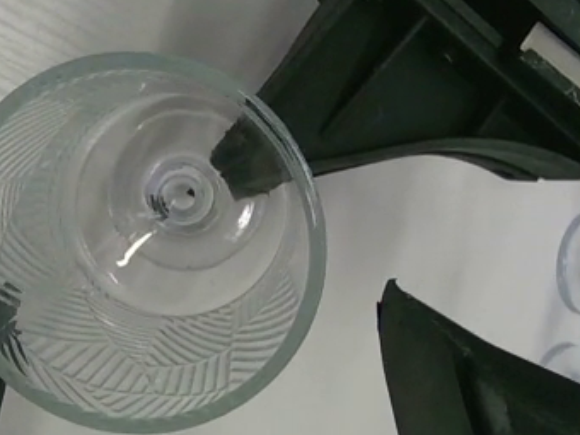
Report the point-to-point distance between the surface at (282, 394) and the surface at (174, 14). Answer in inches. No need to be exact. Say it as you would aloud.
seven inches
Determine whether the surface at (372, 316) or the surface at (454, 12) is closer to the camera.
the surface at (454, 12)
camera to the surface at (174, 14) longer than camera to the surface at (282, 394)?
nope
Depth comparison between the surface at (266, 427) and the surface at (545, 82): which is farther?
the surface at (266, 427)
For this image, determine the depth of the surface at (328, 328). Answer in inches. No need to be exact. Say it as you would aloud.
thirteen inches
